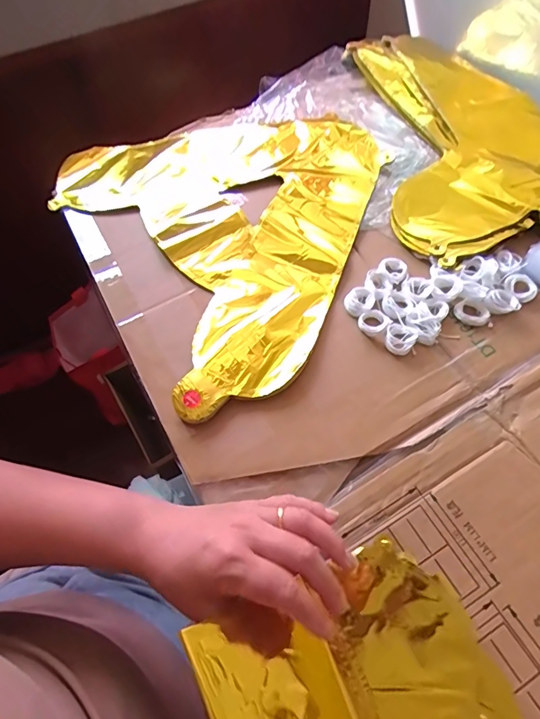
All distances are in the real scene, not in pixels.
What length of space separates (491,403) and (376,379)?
9.8 centimetres

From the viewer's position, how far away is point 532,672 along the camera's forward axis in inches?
11.26

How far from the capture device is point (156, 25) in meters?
0.800

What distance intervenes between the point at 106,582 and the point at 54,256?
593 millimetres

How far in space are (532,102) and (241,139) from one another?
15.26 inches

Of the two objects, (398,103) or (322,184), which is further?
(398,103)

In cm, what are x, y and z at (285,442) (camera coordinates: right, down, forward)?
(1.3, 6.8, 36.1)

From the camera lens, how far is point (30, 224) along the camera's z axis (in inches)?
26.24

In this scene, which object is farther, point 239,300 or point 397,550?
point 239,300

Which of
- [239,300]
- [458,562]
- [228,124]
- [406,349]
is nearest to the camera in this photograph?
[458,562]

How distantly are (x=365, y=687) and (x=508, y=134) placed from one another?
0.649 metres

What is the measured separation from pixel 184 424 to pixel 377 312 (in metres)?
0.204

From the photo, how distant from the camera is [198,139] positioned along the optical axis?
56.3cm

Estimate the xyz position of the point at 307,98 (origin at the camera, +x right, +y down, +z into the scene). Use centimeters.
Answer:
(5.2, -36.2, 60.8)

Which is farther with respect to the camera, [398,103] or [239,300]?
[398,103]

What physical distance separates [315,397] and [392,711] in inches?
8.56

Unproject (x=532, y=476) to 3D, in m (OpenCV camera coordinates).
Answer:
(0.204, 0.091, 0.340)

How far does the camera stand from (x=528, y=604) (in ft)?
0.995

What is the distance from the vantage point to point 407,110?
584mm

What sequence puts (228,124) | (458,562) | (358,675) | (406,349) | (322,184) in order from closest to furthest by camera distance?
(358,675)
(458,562)
(406,349)
(322,184)
(228,124)

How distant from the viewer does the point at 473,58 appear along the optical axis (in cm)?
67.9

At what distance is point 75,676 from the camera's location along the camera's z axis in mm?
294

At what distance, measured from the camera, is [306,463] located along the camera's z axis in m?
0.356
